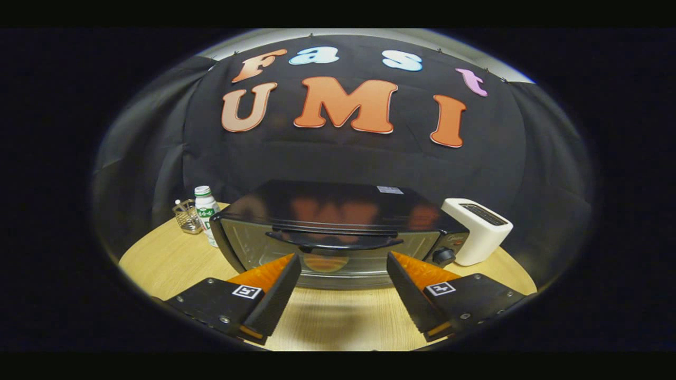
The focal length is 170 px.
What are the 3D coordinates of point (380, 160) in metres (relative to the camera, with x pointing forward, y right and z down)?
(0.556, 0.126, -0.141)

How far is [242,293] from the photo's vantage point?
0.218ft

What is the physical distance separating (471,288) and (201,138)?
3.162ft

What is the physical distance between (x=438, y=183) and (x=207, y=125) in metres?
1.015

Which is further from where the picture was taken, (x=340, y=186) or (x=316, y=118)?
(x=316, y=118)

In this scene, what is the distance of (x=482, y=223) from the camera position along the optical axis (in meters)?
0.276

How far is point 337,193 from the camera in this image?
1.037 ft

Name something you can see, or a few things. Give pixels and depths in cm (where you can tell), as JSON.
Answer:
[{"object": "closed toaster oven", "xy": [338, 232], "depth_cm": 19.0}, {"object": "round worktop", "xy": [158, 263]}]

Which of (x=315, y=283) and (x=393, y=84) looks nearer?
(x=315, y=283)

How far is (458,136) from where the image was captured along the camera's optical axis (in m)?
0.496

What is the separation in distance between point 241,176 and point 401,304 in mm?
715

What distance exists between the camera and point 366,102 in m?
0.476

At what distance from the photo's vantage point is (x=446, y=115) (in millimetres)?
468

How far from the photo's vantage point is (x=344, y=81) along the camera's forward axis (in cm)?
44.3

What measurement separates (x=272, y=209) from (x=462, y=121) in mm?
685

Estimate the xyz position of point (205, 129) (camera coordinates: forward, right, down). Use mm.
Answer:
(545, -627, -355)

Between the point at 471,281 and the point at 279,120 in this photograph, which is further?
the point at 279,120

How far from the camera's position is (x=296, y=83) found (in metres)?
0.457
